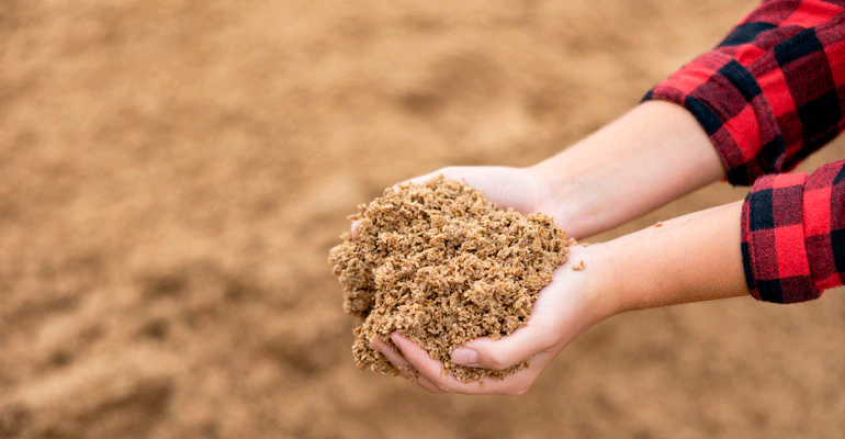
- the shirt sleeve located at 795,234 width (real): 110 millimeters
